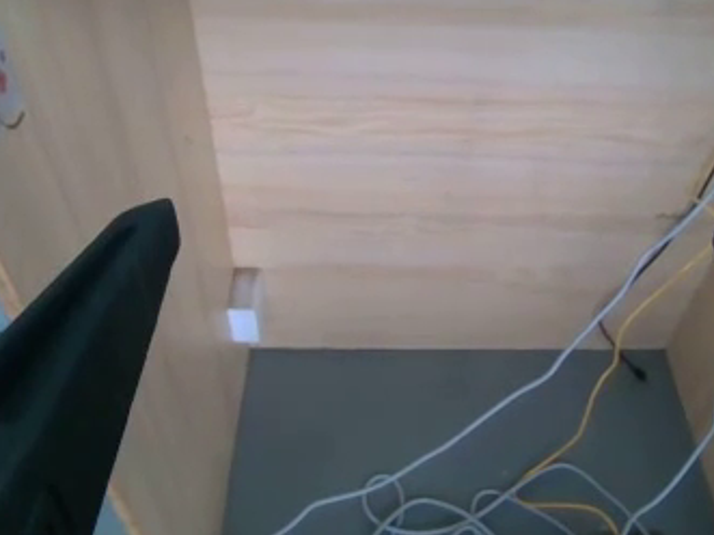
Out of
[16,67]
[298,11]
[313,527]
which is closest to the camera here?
[16,67]

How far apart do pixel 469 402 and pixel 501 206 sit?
13.73 inches

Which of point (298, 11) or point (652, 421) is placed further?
point (652, 421)

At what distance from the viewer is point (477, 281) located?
1110 mm

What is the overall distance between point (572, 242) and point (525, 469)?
357 mm

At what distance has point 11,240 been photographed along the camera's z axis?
425mm

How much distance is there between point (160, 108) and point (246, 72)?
176 millimetres

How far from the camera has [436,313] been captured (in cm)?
117.0

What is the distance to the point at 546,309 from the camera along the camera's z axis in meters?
1.165

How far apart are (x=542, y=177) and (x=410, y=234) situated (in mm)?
203

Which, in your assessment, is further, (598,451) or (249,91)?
(598,451)

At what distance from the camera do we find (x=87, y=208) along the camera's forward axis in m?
0.527

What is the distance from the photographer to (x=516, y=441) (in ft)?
3.680

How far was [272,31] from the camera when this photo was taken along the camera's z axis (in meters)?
0.788

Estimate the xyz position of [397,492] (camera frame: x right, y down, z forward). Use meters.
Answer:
(0.063, 0.341, 1.079)

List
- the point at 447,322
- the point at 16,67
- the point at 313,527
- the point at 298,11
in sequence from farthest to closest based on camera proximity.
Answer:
1. the point at 447,322
2. the point at 313,527
3. the point at 298,11
4. the point at 16,67

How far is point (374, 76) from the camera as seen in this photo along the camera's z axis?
0.835m

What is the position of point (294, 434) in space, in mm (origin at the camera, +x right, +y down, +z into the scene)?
(-96, 263, 1129)

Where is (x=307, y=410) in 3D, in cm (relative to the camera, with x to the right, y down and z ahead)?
(-7.7, 23.1, 115.0)

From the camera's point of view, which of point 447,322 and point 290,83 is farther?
point 447,322

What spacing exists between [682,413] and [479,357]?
343 millimetres

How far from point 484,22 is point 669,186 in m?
0.380

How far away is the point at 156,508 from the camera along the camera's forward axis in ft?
2.313
